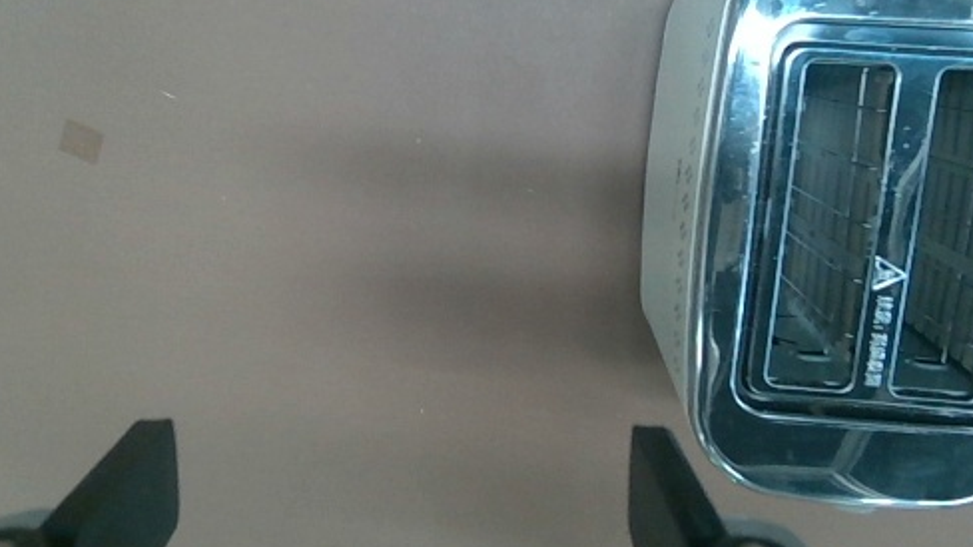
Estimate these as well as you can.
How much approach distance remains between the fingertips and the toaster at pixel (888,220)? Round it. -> approximately 15 cm
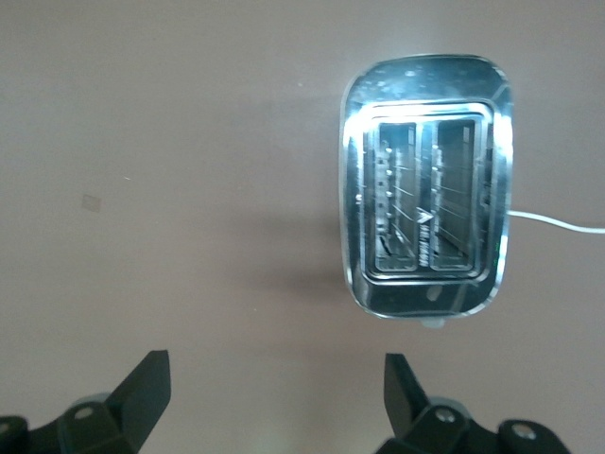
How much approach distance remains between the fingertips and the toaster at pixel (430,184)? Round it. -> approximately 19 cm
